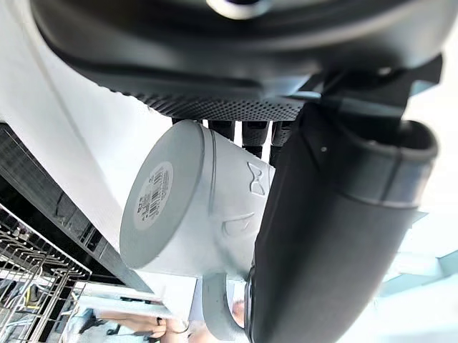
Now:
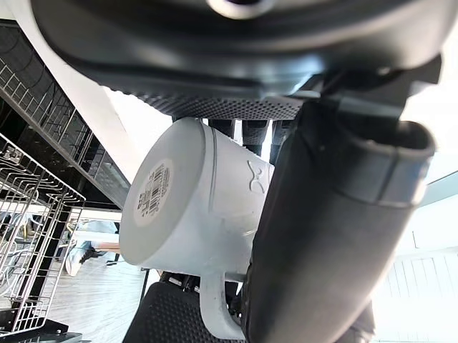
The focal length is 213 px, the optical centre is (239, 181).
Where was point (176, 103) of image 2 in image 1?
on the gripper
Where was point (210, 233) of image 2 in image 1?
moved
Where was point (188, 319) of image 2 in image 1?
out of view
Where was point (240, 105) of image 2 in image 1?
on the gripper
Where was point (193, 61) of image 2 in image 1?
on the gripper
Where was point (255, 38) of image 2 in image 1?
on the gripper
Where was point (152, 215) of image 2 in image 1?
moved
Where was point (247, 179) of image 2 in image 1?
moved
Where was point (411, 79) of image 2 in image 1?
on the gripper
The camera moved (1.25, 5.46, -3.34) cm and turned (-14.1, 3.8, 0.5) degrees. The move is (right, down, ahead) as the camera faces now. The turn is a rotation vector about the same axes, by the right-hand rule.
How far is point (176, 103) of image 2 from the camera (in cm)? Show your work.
In image 1: it moves with the camera, so can't triangulate
Depth ≈ 8.4 cm
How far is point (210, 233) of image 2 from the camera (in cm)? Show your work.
In image 1: it moved, so can't triangulate
Depth ≈ 8.0 cm
